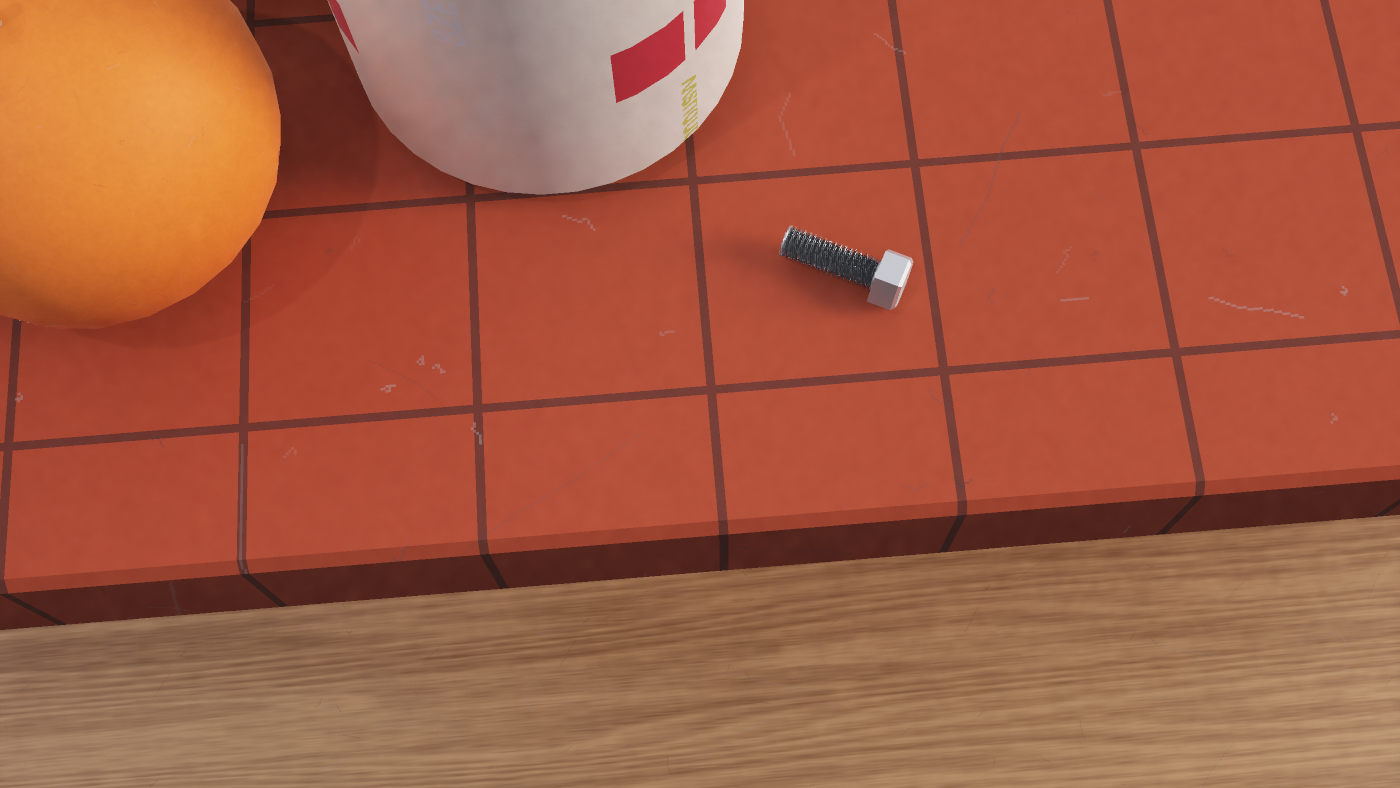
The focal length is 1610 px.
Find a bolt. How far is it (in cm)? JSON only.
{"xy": [851, 265], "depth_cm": 28.0}
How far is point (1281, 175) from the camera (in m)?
0.292
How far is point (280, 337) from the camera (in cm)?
28.4
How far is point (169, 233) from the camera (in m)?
0.248
